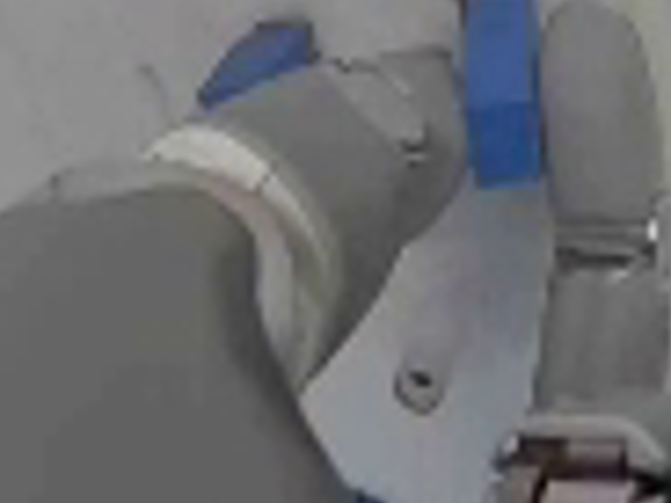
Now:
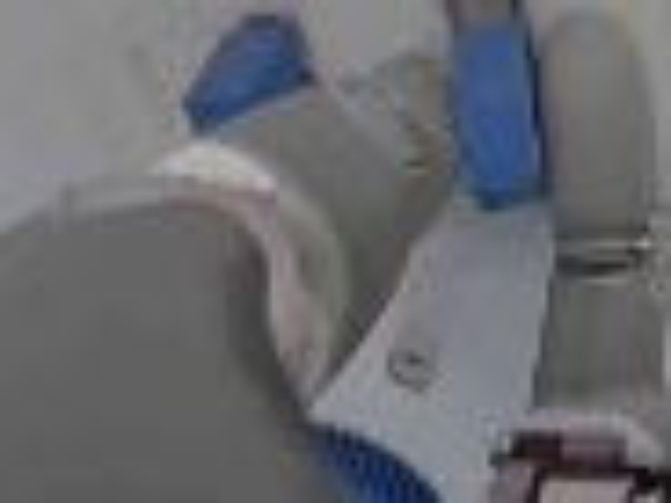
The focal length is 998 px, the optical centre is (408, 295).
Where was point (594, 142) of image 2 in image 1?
[596, 131]
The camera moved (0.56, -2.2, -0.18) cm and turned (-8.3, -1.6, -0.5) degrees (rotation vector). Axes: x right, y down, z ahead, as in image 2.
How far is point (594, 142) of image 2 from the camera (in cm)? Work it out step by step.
In image 1: (596, 131)
Lens distortion: too large to triangulate
Depth ≈ 13.0 cm
